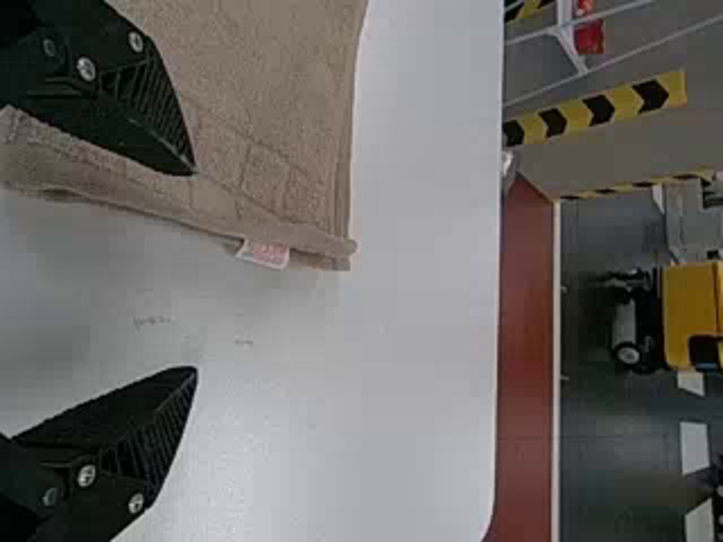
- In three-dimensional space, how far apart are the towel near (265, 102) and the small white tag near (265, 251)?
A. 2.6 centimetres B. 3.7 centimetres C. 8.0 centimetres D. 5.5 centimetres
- C.
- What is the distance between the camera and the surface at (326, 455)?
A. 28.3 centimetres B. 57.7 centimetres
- A.
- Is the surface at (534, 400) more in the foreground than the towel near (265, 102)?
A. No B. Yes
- A.
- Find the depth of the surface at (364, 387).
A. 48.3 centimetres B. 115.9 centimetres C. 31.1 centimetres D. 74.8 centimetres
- C.
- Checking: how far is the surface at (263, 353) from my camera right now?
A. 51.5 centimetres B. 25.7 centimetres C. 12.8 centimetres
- B.
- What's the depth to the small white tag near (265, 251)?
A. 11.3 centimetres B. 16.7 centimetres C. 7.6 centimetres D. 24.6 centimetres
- D.
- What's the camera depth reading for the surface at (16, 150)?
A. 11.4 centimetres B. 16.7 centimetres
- B.
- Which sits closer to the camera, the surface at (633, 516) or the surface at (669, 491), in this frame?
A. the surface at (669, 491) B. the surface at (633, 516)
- B.
